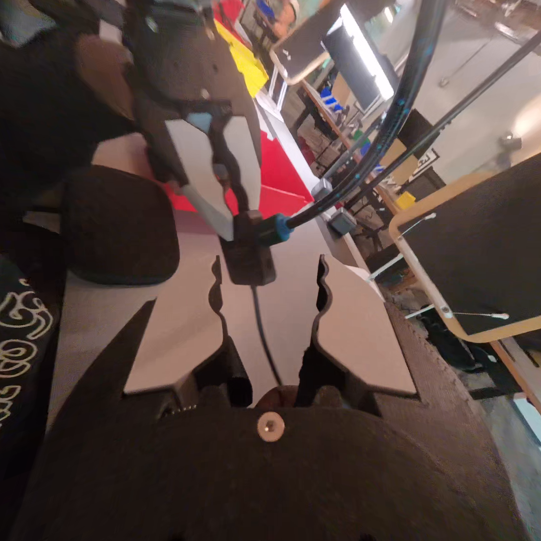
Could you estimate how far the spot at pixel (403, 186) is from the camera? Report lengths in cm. 270.8cm
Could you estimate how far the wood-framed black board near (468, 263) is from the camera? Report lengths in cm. 48.0cm
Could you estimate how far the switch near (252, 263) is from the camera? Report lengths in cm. 18.7cm
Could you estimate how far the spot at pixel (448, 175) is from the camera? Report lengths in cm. 438.5cm
